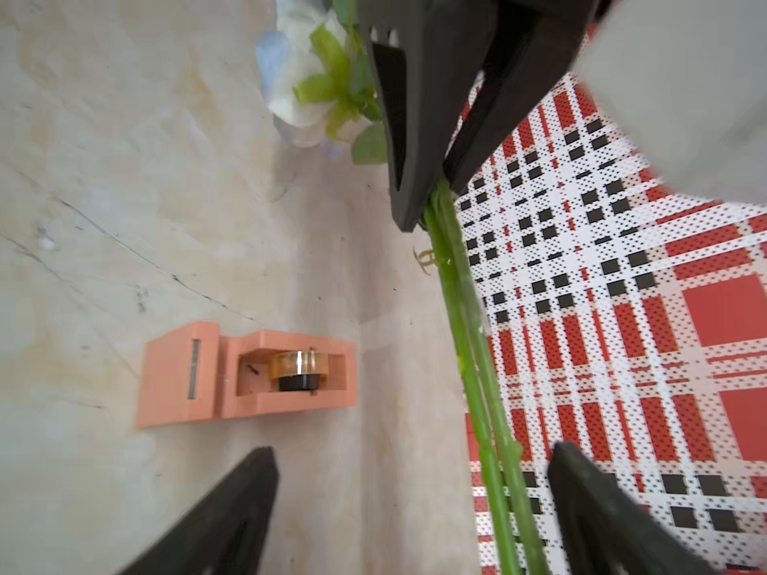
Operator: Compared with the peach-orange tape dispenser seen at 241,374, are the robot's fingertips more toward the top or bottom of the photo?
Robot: Bottom.
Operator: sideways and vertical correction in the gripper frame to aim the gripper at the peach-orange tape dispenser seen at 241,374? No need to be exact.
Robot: 11 centimeters to the left, then 5 centimeters down.
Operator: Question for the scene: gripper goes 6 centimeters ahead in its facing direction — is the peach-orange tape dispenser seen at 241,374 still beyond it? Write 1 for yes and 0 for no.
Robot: 1
